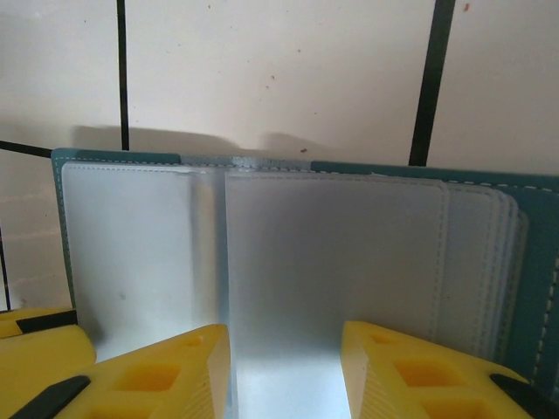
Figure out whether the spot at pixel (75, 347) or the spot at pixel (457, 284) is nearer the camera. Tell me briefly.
The spot at pixel (457, 284), I think.
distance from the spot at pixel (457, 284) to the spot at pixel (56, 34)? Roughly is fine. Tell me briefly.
Around 16 cm.
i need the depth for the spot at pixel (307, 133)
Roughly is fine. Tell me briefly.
Somewhere near 9 cm.
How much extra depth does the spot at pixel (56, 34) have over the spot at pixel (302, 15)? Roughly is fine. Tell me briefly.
Around 4 cm deeper.
